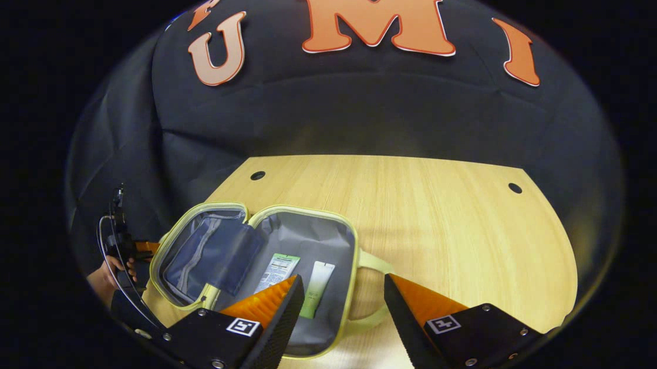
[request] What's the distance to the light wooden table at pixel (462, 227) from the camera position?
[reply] 33.4 cm
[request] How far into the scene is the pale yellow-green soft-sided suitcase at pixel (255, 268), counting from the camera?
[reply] 29.6 cm
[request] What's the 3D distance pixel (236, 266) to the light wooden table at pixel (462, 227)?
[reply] 46.2 cm
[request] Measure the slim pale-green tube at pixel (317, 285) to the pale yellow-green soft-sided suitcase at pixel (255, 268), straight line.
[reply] 11.9 cm
